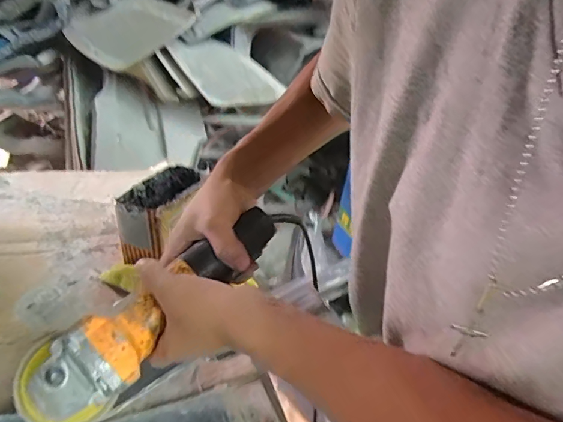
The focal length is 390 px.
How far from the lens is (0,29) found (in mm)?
1521

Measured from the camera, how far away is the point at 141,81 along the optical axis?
1476 millimetres

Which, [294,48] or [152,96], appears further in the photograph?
[294,48]

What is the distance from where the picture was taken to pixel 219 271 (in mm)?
389

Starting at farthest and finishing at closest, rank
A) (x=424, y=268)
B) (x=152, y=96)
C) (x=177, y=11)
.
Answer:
(x=152, y=96) → (x=177, y=11) → (x=424, y=268)

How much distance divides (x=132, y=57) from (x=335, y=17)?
119.2cm

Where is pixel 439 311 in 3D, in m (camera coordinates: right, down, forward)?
(0.094, 0.060, 0.237)

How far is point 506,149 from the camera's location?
0.184 metres

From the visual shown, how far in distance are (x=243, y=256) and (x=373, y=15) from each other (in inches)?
9.18

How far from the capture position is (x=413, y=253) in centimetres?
25.4

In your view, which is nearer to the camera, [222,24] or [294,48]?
[222,24]

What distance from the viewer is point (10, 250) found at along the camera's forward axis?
70.5 cm

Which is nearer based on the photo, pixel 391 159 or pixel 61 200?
pixel 391 159

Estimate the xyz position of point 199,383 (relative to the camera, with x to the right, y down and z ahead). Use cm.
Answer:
(-11.0, 23.1, 51.7)

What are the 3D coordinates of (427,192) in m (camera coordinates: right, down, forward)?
(0.088, -0.011, 0.241)

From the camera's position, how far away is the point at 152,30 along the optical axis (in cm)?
130.2

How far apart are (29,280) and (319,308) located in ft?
1.647

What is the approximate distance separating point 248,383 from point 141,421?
0.448ft

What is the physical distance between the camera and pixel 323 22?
1.650 m

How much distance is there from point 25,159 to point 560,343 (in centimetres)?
213.1

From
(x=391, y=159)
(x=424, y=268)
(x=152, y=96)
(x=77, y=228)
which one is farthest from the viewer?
(x=152, y=96)

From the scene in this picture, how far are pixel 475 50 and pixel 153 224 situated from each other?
512 mm

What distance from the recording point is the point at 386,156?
0.904 ft
